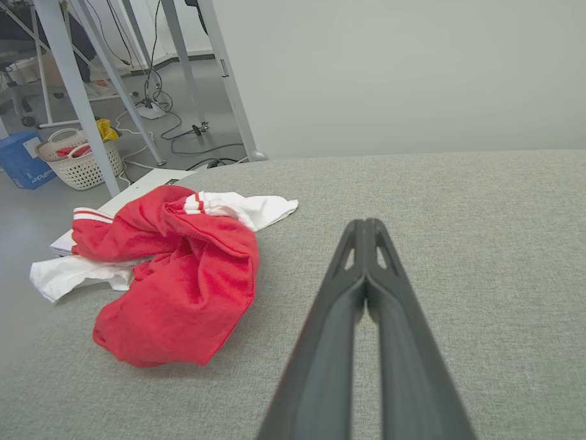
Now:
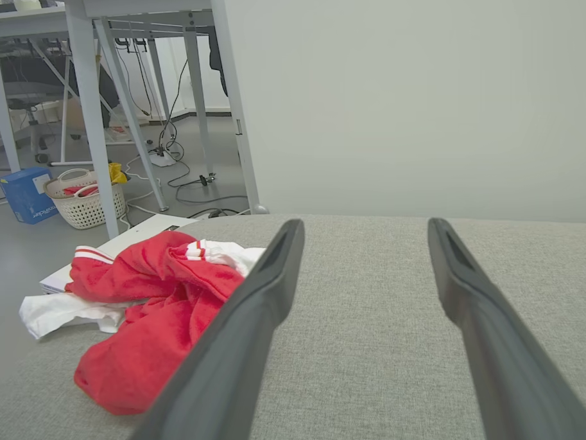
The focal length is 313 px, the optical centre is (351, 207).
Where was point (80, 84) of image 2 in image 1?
[49, 37]
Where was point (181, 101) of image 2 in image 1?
[161, 45]
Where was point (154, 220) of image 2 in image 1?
[152, 175]
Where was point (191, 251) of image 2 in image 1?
[189, 205]
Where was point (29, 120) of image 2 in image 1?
[7, 82]
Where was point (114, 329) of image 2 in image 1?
[126, 287]
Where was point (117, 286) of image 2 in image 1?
[120, 246]
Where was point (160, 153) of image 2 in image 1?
[148, 104]
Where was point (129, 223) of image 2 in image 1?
[129, 180]
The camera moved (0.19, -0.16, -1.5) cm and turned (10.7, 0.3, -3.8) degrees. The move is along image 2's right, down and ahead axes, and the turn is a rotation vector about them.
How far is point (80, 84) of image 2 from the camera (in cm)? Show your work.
Same point in image 1: (49, 37)
Lens distortion: too large to triangulate
Depth by eye ≈ 83.6 cm
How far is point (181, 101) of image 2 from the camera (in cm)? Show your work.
Same point in image 1: (161, 45)
Lens distortion: small
Without the rotation = (161, 45) rotated by (-10.7, -0.3, 3.8) degrees = (182, 102)
Disparity in x = 182 − 181 = 1 px, too small to triangulate
Depth by eye ≈ 282.4 cm
